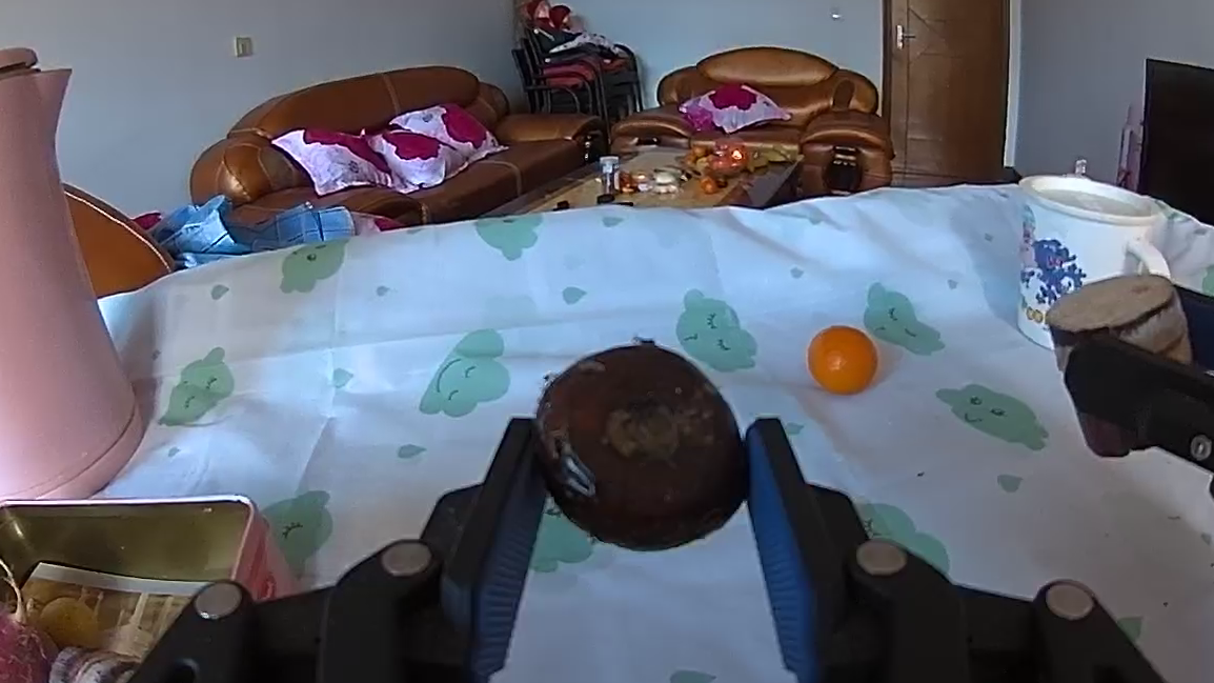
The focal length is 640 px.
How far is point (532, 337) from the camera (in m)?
0.368
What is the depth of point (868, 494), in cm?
24.5
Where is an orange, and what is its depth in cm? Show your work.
Location: (841, 354)
Edges: (842, 325), (842, 394)
Apparent size = 394 - 325 = 69 px
True size ≈ 3.5 cm
Depth = focal length · true size / apparent size = 640 · 3.5 / 69 = 32.5 cm
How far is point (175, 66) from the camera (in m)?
2.023
